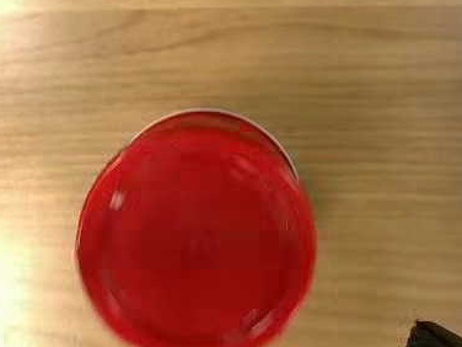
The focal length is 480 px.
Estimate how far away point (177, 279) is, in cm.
12.4
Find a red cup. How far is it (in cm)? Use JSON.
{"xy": [198, 244], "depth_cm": 12.3}
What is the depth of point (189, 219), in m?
0.12
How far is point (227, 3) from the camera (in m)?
0.23
